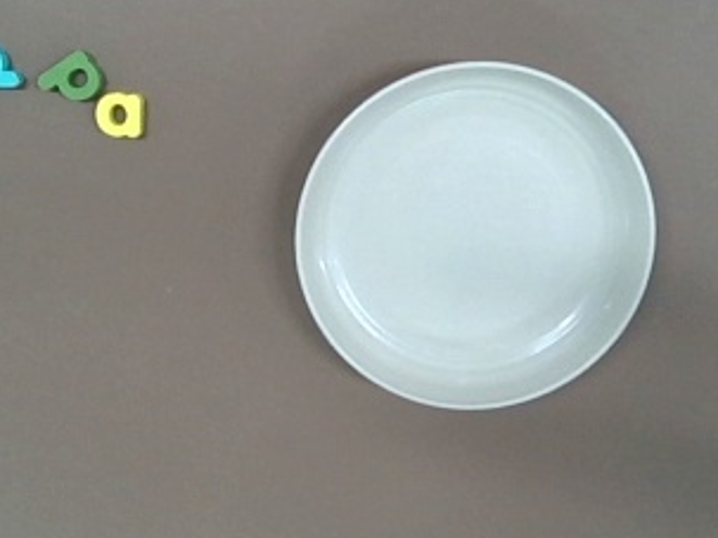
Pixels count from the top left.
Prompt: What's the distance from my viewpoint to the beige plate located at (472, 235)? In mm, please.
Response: 529

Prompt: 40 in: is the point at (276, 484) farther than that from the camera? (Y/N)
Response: N

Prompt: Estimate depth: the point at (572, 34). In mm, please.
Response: 502

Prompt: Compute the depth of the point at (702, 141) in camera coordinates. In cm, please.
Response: 51.6

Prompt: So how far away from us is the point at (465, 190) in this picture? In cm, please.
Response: 52.2

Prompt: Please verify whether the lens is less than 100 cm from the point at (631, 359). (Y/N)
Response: Y

